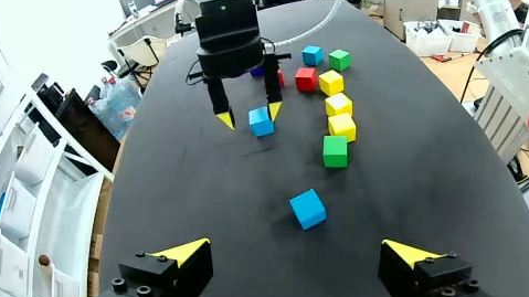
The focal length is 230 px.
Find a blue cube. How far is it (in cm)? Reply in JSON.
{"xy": [307, 205], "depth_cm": 25.0}
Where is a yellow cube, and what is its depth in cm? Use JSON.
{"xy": [341, 125], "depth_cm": 30.6}
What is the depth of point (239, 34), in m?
0.22
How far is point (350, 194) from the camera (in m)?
0.28
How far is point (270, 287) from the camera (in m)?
0.23
